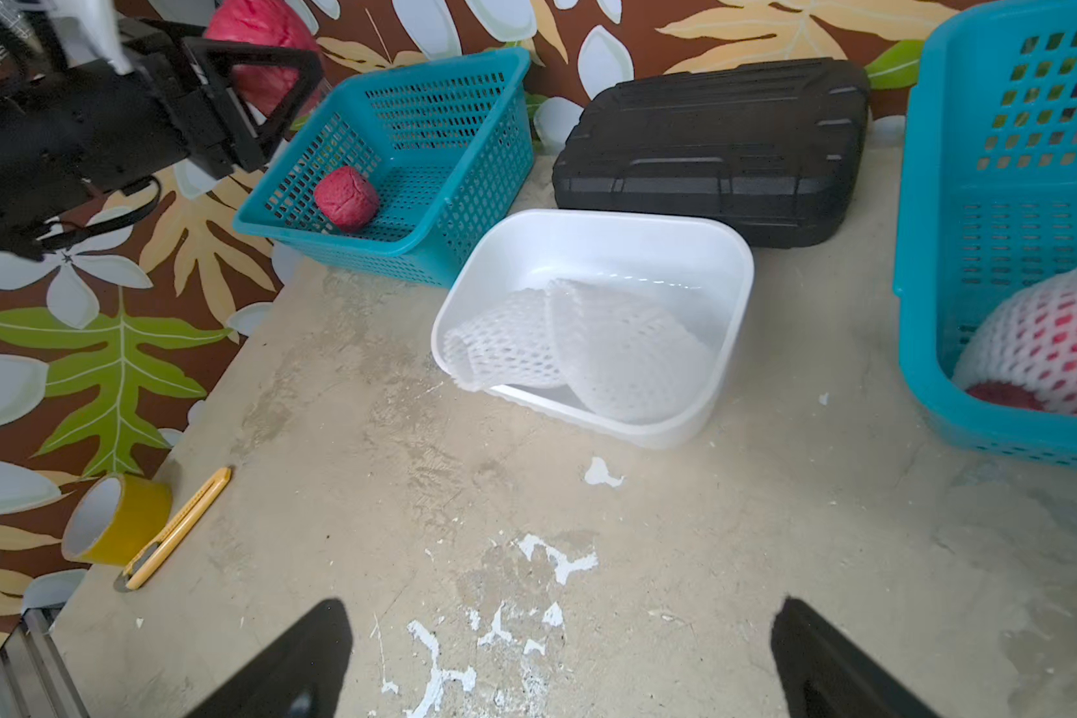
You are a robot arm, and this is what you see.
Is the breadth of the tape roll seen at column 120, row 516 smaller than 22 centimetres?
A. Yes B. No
A

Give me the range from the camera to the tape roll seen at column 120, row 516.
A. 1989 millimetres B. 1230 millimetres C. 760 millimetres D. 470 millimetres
D

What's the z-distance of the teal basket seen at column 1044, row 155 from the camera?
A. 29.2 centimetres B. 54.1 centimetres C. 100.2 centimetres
A

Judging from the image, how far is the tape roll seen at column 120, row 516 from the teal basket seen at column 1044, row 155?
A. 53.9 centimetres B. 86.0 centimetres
B

